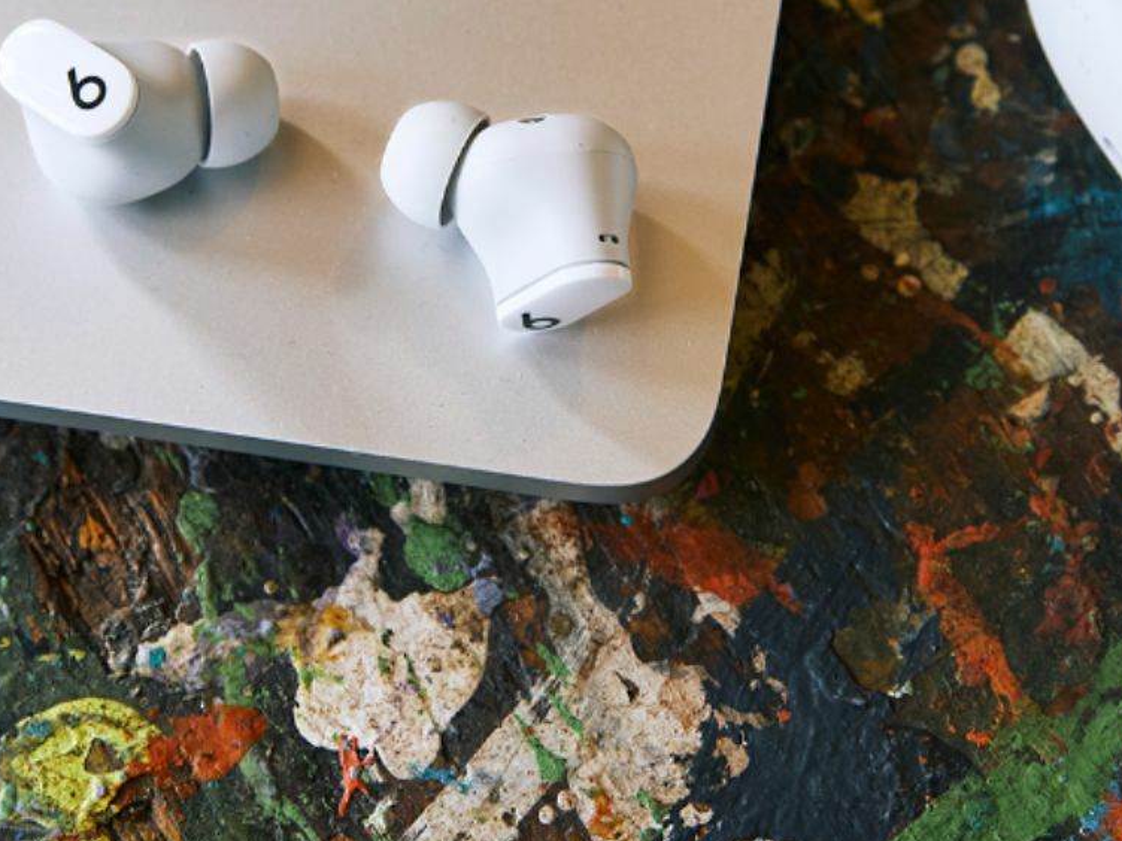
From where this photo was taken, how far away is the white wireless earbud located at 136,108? roughly 220 mm
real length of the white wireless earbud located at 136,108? roughly 27 mm
